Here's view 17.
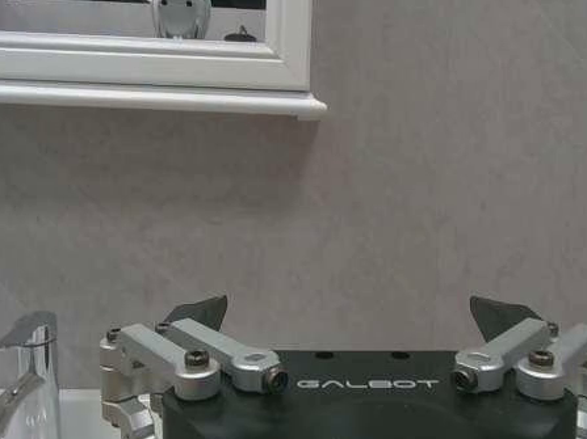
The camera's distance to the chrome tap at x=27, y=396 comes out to 23 in.
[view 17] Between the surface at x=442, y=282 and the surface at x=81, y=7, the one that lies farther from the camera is the surface at x=442, y=282.
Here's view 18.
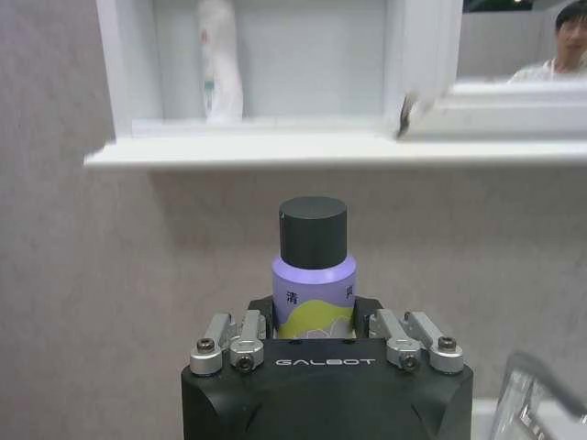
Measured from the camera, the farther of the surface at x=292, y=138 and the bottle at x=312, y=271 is the surface at x=292, y=138.
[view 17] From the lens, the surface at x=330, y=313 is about 27 in away.
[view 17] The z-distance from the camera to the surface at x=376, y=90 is 25 in.
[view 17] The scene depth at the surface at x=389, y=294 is 27 in.
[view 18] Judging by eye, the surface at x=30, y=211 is 19 in from the camera.
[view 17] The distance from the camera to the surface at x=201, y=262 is 27 in.
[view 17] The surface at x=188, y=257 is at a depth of 27 in.
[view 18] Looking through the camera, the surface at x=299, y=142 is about 13 in away.
